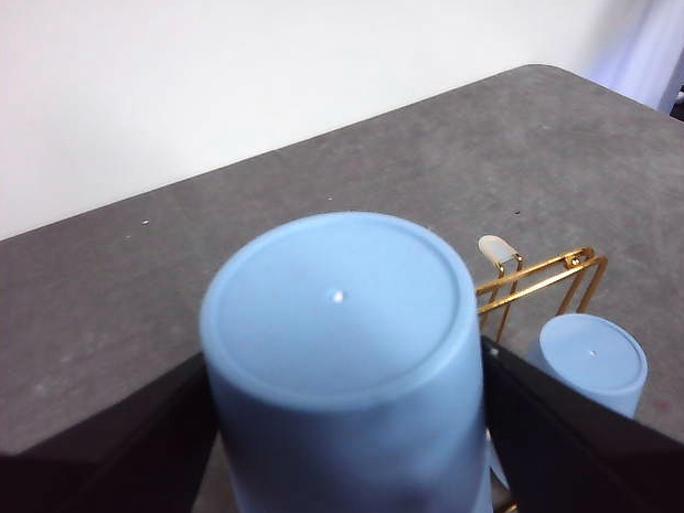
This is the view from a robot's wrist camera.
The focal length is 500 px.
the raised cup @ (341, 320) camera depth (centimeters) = 9.5
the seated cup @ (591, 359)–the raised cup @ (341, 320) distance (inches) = 9.2
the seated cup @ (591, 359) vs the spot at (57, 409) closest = seated cup @ (591, 359)
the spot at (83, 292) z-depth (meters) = 0.519
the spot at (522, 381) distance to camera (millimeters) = 103
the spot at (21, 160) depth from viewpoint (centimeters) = 52.9
